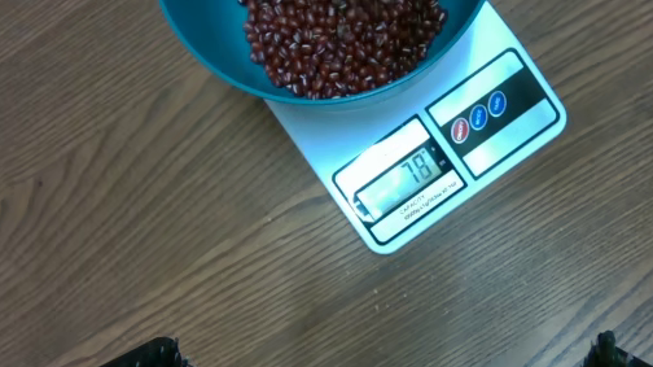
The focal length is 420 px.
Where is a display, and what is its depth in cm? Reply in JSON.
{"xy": [417, 171], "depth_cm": 26.7}
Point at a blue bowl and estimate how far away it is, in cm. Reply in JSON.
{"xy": [204, 12], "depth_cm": 22.6}
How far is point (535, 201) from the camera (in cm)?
27.9
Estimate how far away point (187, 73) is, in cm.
30.0
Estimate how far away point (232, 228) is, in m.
0.291
